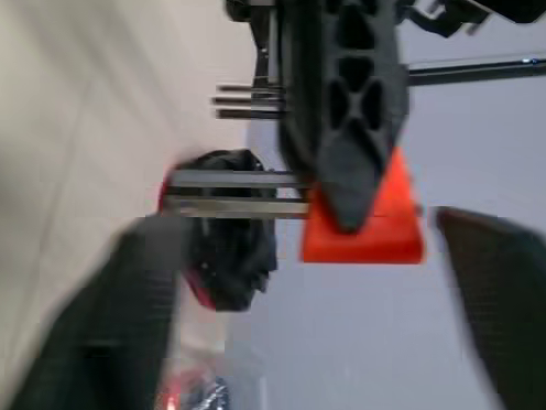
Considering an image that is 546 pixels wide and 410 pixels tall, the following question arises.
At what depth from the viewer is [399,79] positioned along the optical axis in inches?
3.59

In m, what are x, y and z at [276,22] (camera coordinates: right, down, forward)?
(0.001, -0.047, 0.111)

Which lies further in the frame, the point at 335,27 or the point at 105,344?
the point at 335,27

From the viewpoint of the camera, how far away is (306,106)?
0.091 m

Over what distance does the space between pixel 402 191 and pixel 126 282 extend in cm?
6.3

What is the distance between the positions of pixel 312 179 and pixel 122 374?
0.052 metres

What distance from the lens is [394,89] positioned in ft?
0.296

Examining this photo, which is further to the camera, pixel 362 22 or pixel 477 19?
pixel 477 19

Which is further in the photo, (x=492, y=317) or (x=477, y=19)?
(x=477, y=19)

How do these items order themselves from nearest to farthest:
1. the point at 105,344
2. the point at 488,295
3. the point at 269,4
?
the point at 105,344 → the point at 488,295 → the point at 269,4

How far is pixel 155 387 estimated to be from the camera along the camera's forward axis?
0.080 meters

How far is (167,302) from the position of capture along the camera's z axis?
3.32 inches

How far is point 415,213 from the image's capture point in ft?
0.335

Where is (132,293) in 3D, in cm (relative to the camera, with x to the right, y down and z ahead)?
(-2.3, 1.4, 7.0)

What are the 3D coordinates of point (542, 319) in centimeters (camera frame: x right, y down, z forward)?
(4.1, 1.7, 6.9)

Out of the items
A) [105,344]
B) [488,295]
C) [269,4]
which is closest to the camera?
[105,344]

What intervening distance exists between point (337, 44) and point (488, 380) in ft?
0.236

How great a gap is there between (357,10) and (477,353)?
2.89 inches

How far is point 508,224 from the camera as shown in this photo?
8.6cm

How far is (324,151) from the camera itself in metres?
0.089

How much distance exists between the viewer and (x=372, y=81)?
8.9 cm
